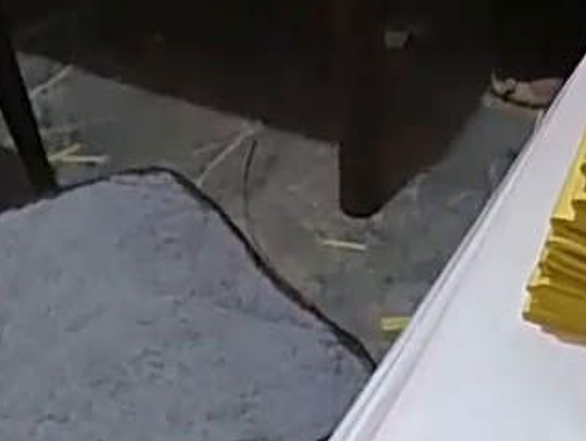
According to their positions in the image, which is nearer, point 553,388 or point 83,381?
point 553,388

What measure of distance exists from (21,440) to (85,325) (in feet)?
0.352

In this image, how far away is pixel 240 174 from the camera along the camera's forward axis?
82.32 inches

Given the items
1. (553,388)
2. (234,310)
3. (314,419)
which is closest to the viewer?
(553,388)

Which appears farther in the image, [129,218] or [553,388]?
[129,218]

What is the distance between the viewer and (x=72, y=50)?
246.7 centimetres

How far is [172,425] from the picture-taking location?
0.746m

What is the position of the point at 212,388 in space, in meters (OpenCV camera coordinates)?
(-0.056, 0.119, 0.770)

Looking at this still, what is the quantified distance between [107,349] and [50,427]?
71 mm

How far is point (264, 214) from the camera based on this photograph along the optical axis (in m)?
1.938

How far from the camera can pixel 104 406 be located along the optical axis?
0.762 meters

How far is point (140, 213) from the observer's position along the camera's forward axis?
91.5 cm

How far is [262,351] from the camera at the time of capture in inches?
31.41

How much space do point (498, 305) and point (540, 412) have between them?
0.071m

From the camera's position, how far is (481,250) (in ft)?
1.963

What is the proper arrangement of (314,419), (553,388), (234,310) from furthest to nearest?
(234,310) > (314,419) > (553,388)

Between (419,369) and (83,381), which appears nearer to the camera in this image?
(419,369)

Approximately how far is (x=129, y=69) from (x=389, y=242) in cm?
90.9

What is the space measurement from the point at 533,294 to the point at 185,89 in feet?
6.634

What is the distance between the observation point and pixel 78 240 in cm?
87.4

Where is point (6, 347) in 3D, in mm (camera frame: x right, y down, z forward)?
(-209, 94, 814)

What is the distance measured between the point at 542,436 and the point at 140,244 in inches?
18.28

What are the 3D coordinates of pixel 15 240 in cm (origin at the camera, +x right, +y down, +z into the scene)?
(-21.9, 1.7, 88.2)
